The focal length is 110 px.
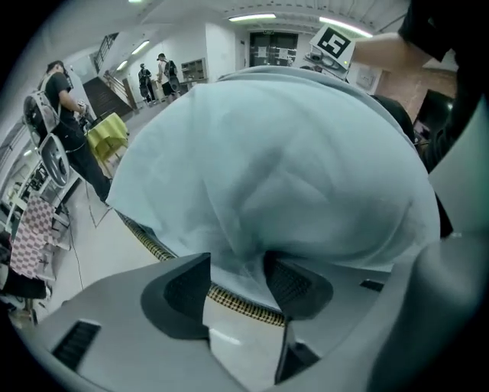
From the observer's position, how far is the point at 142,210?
16.9cm

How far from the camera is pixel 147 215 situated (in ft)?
0.550

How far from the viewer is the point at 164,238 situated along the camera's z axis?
0.152 metres
